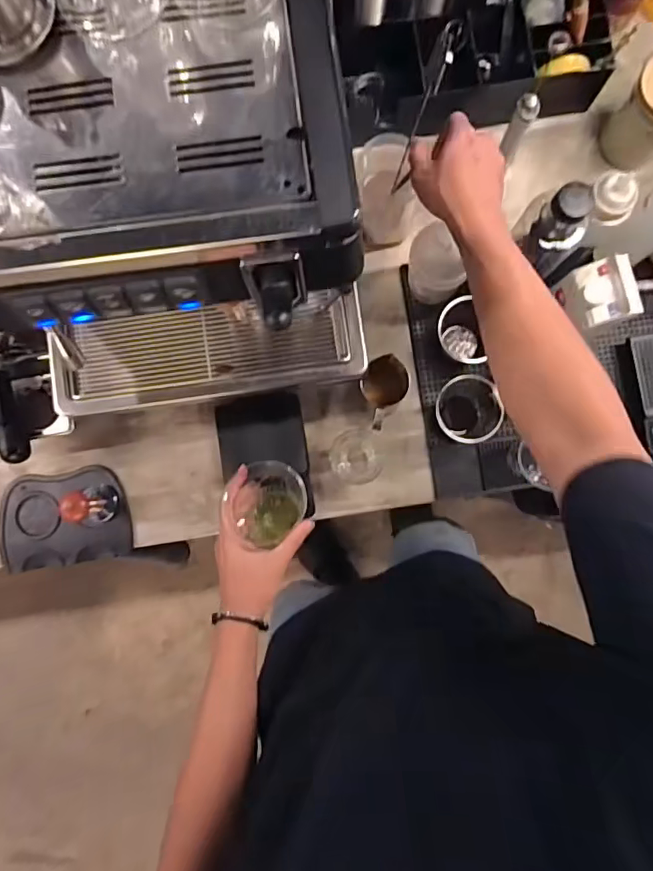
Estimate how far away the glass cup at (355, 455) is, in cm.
80.0
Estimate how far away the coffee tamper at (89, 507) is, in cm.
79.7
